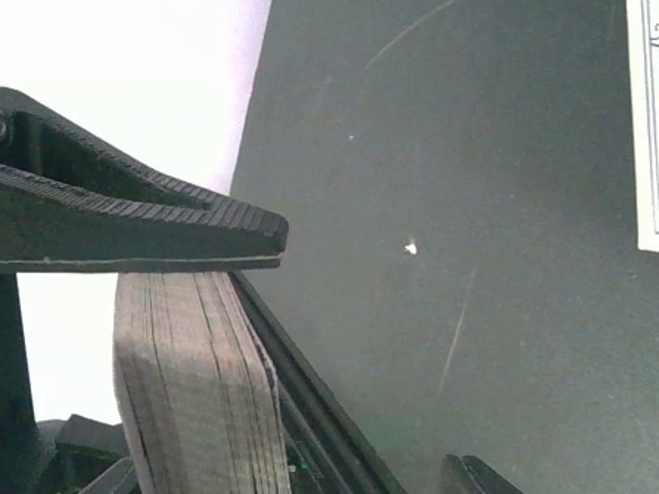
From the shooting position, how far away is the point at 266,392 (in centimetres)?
7.4

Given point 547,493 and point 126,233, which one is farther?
point 547,493

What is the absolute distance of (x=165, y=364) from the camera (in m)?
0.072

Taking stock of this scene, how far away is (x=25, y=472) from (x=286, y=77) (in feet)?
1.148

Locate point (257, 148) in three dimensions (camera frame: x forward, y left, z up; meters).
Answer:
(0.471, 0.059, 0.080)

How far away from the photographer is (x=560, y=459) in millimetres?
220

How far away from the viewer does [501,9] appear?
261 mm

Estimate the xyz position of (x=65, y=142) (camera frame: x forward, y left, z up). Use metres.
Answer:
(0.121, 0.057, 0.023)

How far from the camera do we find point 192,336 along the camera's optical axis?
75mm

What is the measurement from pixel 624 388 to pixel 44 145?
19.5 cm

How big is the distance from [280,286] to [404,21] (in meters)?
0.198

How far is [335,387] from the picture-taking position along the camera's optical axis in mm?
354

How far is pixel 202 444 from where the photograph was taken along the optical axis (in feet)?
0.244

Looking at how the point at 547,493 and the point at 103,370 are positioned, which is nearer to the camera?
the point at 547,493

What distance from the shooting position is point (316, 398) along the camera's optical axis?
367 millimetres

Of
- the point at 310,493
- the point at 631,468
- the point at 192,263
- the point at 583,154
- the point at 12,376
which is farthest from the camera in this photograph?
the point at 310,493

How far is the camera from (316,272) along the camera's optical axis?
38.2 cm

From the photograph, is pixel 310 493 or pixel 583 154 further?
pixel 310 493

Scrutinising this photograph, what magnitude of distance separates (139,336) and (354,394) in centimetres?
27.7

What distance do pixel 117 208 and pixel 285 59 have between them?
367 mm

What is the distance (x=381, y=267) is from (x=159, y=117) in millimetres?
306

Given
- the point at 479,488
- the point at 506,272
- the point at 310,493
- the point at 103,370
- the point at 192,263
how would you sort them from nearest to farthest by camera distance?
the point at 479,488 < the point at 192,263 < the point at 506,272 < the point at 310,493 < the point at 103,370

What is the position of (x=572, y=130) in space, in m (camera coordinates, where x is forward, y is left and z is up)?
(0.227, -0.091, 0.043)
